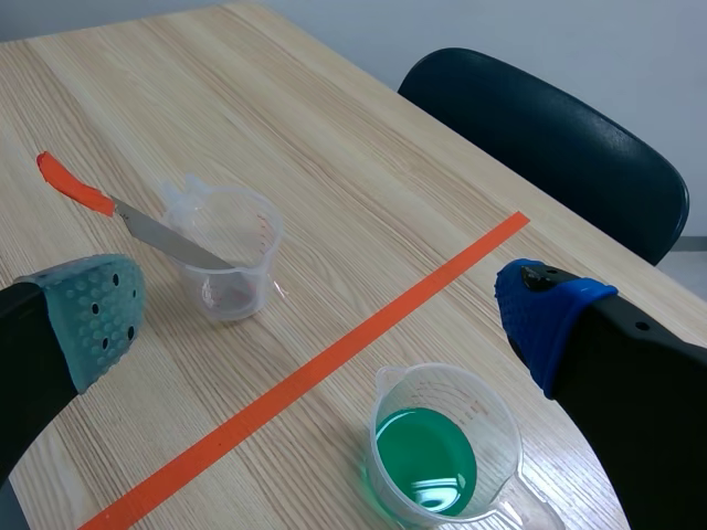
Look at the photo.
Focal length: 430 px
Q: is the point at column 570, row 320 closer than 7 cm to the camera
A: No
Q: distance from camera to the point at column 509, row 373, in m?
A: 0.385 m
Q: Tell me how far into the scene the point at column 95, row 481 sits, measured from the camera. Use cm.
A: 28.7 cm
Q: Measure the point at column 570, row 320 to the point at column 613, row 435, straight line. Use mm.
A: 22 mm
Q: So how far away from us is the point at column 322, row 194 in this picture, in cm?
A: 49.7 cm
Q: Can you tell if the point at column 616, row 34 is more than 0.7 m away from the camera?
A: Yes
